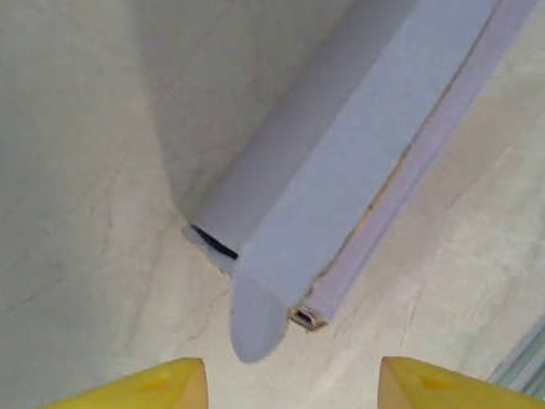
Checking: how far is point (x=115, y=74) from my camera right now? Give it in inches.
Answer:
10.2 in
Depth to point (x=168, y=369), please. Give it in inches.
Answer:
3.3 in
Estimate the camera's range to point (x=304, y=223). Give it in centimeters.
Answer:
14.0 cm
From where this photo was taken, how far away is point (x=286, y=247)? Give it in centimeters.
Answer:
13.9 cm
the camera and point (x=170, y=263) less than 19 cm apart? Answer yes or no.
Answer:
no
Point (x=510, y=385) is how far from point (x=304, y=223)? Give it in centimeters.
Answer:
23.3 cm
